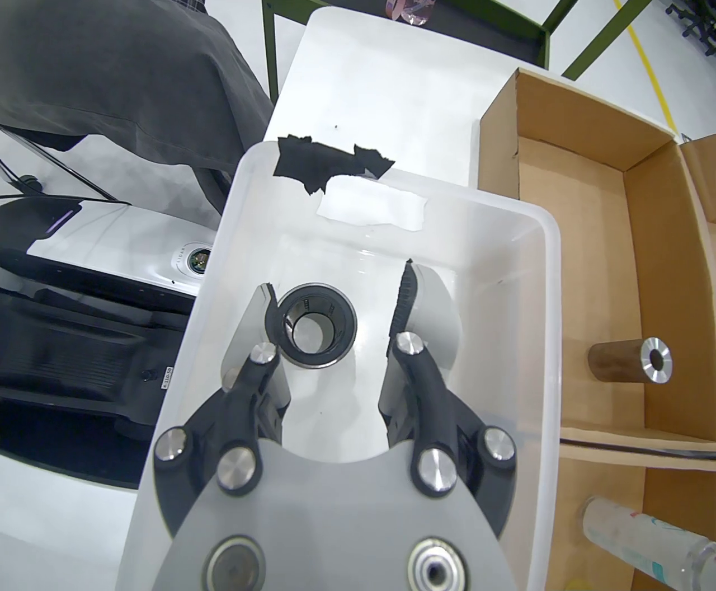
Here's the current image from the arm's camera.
(1) For this image, determine the depth of the white bin at 385,177. No need to be exact.
Solution: approximately 160 millimetres
(2) How far off is the surface at 206,181 from the white bin at 385,177? No need to be exact.
Solution: approximately 381 millimetres
(3) what depth is the surface at 547,48 at
No need to be exact.
Solution: approximately 599 millimetres
(4) How far off is the surface at 583,182 from whoever took this picture? No need to be exact.
Solution: approximately 298 millimetres
(5) Depth to the surface at 206,181, please. No need to be exact.
Solution: approximately 425 millimetres
(6) Which is closer: the surface at 545,553, the surface at 78,349?
Solution: the surface at 545,553
(7) The surface at 320,226 and the surface at 386,209: which one is nearer to the camera?
Solution: the surface at 386,209
